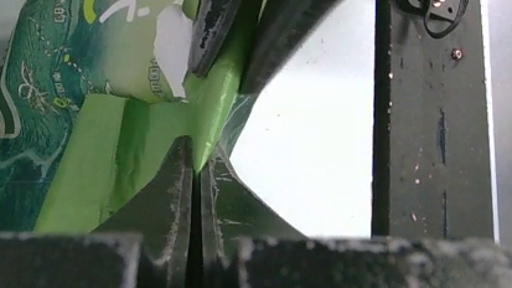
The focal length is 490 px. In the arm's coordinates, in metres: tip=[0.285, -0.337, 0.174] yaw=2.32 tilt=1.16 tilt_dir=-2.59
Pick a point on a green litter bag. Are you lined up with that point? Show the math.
Green litter bag: at (91, 97)
Spot straight below the gripper: (195, 139)
Error right in the image: about -0.027 m
Error up in the image: about 0.017 m
Image right, in the arm's axes = (cos(yaw), sin(yaw)) = (cos(2.32), sin(2.32)) = (-0.681, 0.732)
Image up, in the arm's axes = (-sin(yaw), cos(yaw)) = (-0.732, -0.681)
Move = error right * image right + error up * image up = -0.027 * (-0.681, 0.732) + 0.017 * (-0.732, -0.681) = (0.006, -0.031) m
New position = tip + move = (0.285, -0.337) + (0.006, -0.031) = (0.291, -0.368) m
Distance to move = sqrt(0.006^2 + (-0.031)^2) = 0.032 m
Lined up (within 0.02 m)? 0.032 >= 0.02, so no
